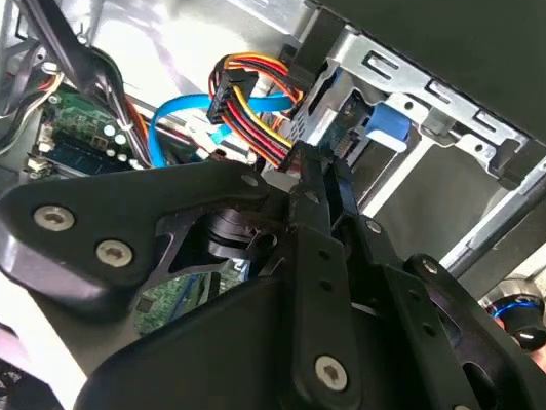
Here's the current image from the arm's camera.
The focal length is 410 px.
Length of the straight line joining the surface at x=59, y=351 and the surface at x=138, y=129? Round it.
around 20 cm
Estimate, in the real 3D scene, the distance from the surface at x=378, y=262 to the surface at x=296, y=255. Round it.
around 3 cm
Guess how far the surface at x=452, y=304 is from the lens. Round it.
around 11 cm
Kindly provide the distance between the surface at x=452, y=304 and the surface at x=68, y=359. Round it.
around 9 cm
